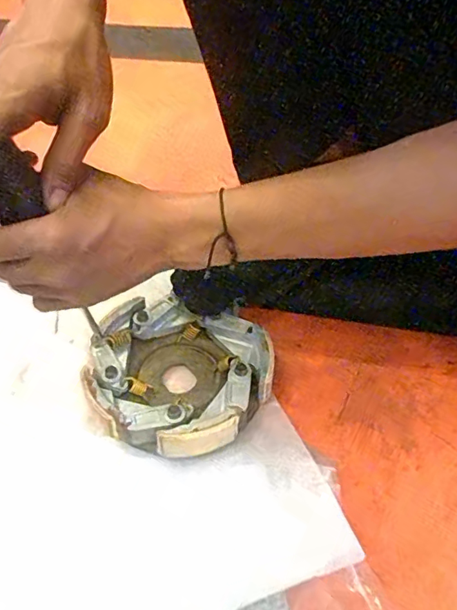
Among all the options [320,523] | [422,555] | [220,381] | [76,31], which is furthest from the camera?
[220,381]

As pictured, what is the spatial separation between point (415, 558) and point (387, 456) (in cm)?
6.6

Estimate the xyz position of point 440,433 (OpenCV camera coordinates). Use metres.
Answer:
(0.158, 0.096, 0.383)

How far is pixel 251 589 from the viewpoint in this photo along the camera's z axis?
0.952ft

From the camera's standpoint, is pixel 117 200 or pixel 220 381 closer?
pixel 117 200

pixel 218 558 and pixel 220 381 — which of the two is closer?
pixel 218 558

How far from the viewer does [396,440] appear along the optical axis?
381 millimetres

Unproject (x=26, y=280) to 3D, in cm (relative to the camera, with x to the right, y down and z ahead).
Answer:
(-12.3, -1.5, 29.8)

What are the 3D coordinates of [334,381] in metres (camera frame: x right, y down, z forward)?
(0.085, 0.062, 0.411)

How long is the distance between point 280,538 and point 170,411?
0.351ft

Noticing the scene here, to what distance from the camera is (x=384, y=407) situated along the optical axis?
1.301 feet

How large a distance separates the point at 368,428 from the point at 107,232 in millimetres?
244

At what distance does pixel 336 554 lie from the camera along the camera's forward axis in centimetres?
28.5

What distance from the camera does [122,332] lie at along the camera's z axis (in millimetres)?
408

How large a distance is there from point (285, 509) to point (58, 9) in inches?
12.80

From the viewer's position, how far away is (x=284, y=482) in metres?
0.325

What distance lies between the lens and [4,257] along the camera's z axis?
0.284 metres

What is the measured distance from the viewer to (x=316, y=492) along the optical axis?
0.313 m

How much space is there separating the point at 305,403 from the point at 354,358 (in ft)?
0.189

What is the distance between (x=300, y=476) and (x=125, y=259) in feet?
0.580

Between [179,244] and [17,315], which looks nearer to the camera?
[179,244]

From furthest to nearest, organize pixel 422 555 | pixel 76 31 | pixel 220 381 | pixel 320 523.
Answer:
1. pixel 220 381
2. pixel 422 555
3. pixel 320 523
4. pixel 76 31

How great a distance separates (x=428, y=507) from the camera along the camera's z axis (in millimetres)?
356
